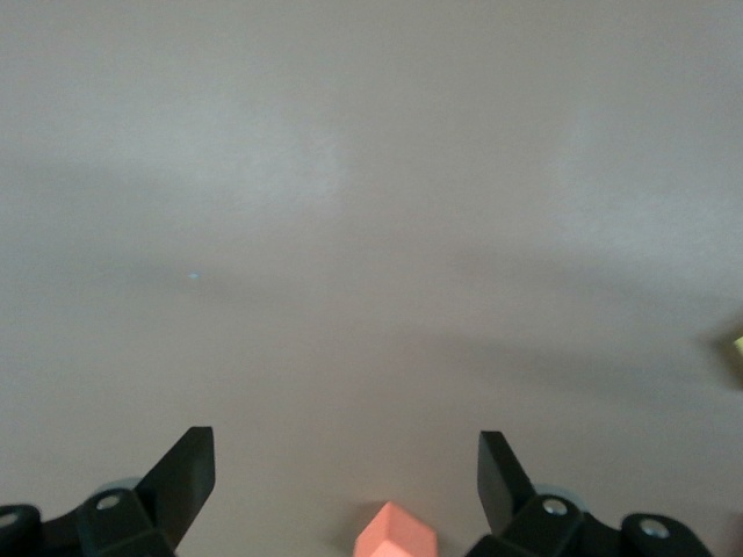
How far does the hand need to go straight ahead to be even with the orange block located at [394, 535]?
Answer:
Still 25 centimetres.
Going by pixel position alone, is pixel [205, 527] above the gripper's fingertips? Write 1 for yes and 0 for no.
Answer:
0.
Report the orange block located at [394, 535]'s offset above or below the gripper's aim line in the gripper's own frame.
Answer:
You'd move 21 centimetres down.
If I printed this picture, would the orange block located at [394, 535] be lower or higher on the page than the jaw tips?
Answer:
In the picture, the orange block located at [394, 535] appears lower than the jaw tips.
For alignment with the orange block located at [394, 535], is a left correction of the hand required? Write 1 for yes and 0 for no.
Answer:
0
